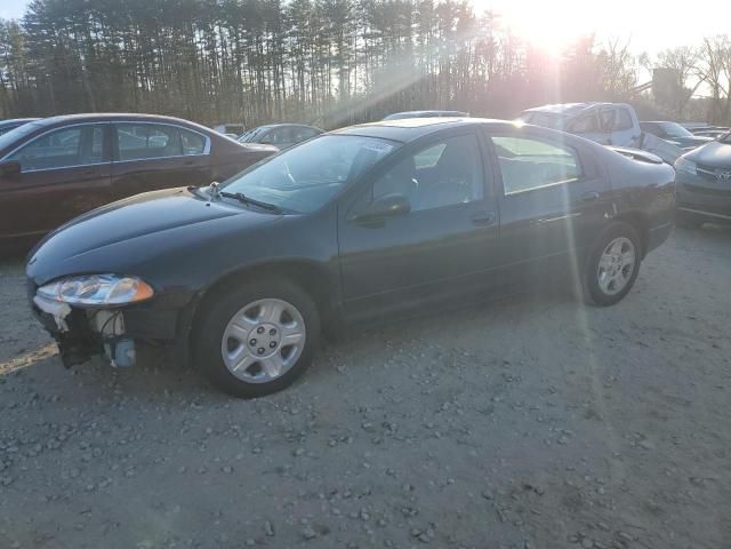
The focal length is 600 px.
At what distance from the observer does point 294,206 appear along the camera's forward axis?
3.59 metres

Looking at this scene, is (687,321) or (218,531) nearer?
(218,531)

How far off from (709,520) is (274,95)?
161ft

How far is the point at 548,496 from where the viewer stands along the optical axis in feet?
8.51

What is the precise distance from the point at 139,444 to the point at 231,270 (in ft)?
3.17

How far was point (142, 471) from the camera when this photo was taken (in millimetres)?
2721

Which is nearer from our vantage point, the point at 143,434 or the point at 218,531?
the point at 218,531

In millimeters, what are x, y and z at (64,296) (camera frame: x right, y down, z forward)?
(-1537, 114, 3039)

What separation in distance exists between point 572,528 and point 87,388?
2.66 meters

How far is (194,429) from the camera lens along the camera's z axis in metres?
3.05

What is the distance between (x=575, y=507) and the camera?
99.7 inches

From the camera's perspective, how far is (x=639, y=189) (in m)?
4.91

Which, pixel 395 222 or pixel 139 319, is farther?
pixel 395 222

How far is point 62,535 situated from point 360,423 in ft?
4.72

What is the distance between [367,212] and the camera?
138 inches

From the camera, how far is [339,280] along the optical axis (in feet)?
11.5

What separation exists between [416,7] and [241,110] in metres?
15.6

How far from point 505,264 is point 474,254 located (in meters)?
0.32

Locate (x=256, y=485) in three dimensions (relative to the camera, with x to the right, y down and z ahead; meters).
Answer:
(-0.48, 0.93, 2.64)

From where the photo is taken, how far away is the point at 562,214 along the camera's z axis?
4.39 m

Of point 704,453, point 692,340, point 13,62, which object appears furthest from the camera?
point 13,62

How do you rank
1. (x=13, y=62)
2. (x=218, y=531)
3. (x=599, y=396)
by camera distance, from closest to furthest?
(x=218, y=531)
(x=599, y=396)
(x=13, y=62)

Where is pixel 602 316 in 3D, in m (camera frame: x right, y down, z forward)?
(1.90, 0.33, 4.76)
